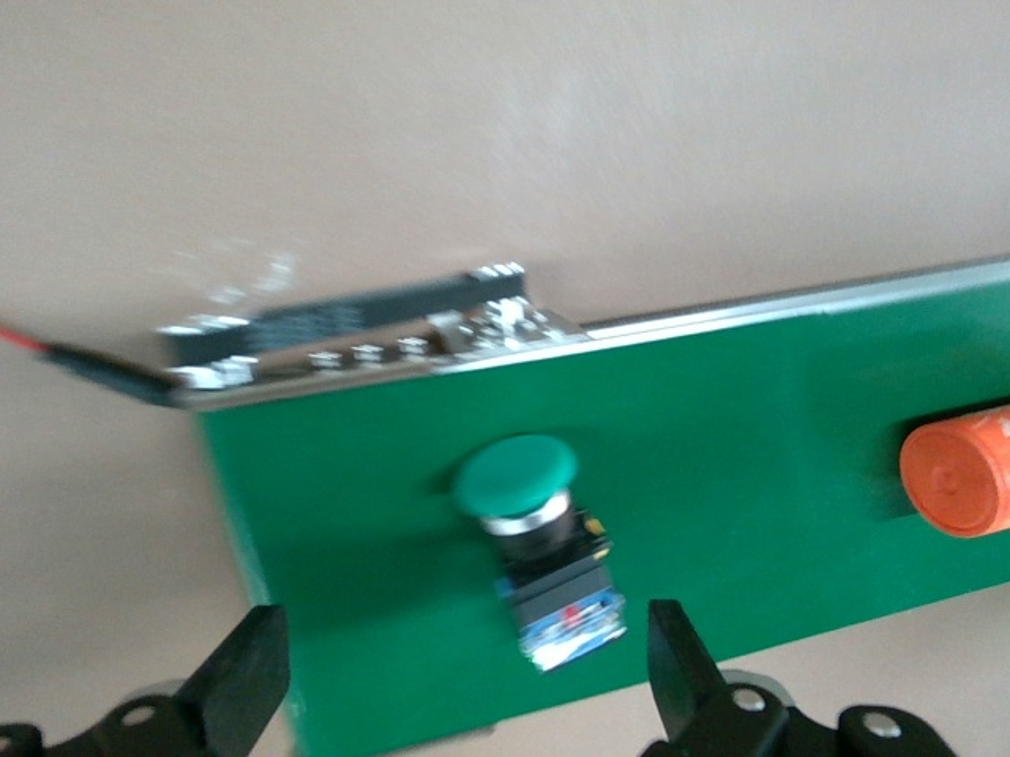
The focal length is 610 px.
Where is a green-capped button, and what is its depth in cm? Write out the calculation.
Position in the image: (521, 472)
Edges: (458, 504), (570, 448)
Apparent size = sqrt((570 - 458)^2 + (504 - 448)^2) = 125 px
Actual size: about 4.4 cm
Depth = focal length * actual size / apparent size = 610 * 4.4 / 125 = 21.5 cm
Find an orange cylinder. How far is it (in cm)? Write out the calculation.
Position in the image: (955, 461)
Edges: (954, 418), (954, 535)
Apparent size = 535 - 418 = 117 px
Actual size: about 4.7 cm
Depth = focal length * actual size / apparent size = 610 * 4.7 / 117 = 24.5 cm
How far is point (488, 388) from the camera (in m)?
0.208
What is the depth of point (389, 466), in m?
0.209
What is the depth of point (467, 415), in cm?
20.9
